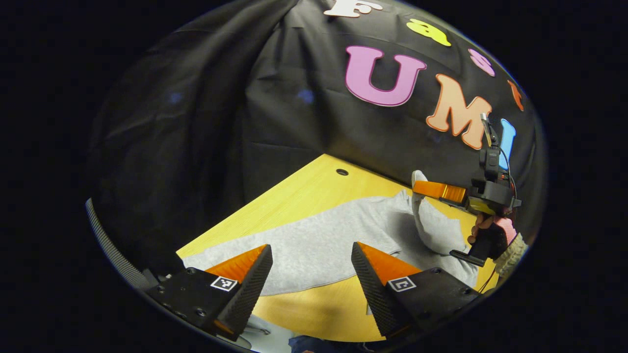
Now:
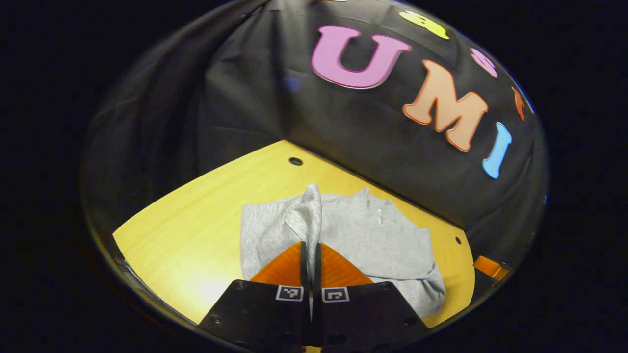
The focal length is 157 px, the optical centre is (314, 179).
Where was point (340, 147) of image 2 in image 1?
[377, 157]
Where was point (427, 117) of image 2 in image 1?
[445, 125]
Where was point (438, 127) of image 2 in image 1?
[455, 132]
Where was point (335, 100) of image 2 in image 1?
[371, 117]
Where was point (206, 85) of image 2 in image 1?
[248, 102]
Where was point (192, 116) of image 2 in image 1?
[232, 133]
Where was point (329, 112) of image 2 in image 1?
[366, 127]
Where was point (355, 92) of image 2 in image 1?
[386, 108]
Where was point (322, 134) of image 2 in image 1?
[361, 146]
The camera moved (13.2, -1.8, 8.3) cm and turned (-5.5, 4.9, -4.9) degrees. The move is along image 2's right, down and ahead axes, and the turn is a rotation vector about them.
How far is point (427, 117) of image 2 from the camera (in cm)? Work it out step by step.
Same point in image 1: (445, 125)
Lens distortion: too large to triangulate
Depth by eye ≈ 35.5 cm
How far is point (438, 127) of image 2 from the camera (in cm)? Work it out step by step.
Same point in image 1: (455, 132)
Lens distortion: too large to triangulate
Depth by eye ≈ 35.2 cm
